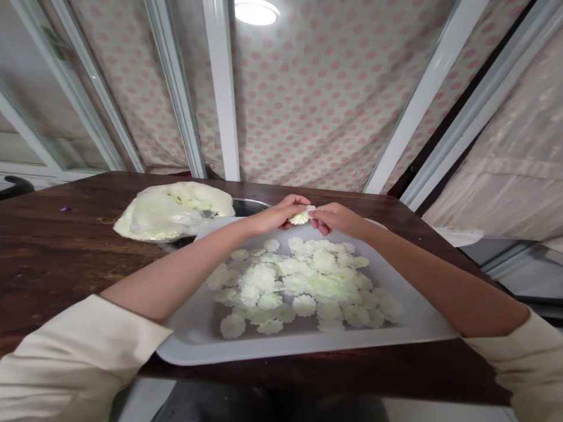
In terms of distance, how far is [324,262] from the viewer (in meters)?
0.34

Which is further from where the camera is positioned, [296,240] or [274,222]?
[296,240]

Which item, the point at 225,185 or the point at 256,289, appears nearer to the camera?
the point at 256,289

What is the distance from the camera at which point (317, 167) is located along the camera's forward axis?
773 millimetres

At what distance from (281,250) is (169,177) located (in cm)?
73.5

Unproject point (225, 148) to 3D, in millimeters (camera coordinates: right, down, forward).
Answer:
(-204, -303, 684)

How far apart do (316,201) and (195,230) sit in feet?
1.40

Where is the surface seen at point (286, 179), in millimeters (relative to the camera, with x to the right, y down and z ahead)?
(24, -192, 841)

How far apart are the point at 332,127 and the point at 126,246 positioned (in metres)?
0.76

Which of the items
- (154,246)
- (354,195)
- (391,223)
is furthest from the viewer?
(354,195)

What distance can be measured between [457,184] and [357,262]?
628 mm

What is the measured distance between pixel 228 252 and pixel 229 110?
24.67 inches

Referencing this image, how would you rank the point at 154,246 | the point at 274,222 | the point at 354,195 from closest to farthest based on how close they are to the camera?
the point at 274,222 → the point at 154,246 → the point at 354,195

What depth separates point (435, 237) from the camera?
48.4 centimetres

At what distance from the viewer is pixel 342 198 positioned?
27.38 inches

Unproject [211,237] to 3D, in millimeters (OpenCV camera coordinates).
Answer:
(-89, 45, 241)

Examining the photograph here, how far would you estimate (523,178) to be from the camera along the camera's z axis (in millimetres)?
623

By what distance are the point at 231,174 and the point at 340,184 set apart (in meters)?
0.48

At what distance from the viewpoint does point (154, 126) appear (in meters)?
0.70

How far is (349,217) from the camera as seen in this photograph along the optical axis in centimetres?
27.4

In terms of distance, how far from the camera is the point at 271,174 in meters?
0.83

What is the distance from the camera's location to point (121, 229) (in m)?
0.41
